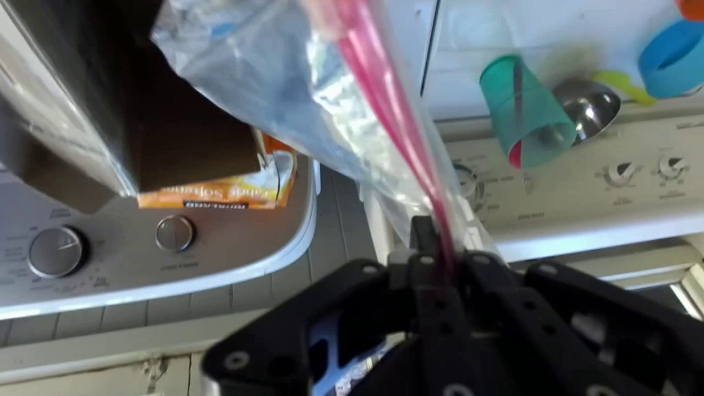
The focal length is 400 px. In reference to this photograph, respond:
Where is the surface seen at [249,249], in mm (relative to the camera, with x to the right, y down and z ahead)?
(-150, 70, 570)

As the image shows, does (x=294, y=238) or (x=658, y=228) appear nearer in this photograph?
(x=294, y=238)

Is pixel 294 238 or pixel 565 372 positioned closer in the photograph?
pixel 565 372

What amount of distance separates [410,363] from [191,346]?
743mm

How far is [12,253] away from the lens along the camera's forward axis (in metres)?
0.535

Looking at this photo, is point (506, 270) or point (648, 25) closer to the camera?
point (506, 270)

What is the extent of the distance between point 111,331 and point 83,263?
252 millimetres

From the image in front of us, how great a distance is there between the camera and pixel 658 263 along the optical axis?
34.10 inches

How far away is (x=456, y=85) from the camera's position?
584mm

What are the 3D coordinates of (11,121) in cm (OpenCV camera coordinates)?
(-29.6, -6.7, 34.8)

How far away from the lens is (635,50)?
1.938 ft

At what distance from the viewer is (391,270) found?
12.9 cm

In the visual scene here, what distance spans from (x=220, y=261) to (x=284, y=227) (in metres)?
0.099

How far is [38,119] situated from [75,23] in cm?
9.1

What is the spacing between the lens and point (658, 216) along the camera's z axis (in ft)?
2.130

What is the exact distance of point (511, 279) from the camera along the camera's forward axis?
0.117 metres

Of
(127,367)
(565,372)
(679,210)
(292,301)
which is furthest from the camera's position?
(127,367)

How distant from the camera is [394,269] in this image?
0.130 meters

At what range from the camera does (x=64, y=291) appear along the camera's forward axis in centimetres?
53.6

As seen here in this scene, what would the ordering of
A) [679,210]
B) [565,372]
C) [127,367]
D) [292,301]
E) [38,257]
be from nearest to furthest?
[565,372] → [292,301] → [38,257] → [679,210] → [127,367]

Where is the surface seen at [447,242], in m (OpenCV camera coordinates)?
(0.032, 0.015, 0.140)

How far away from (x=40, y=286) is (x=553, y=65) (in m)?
0.769

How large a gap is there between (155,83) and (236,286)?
1.438ft
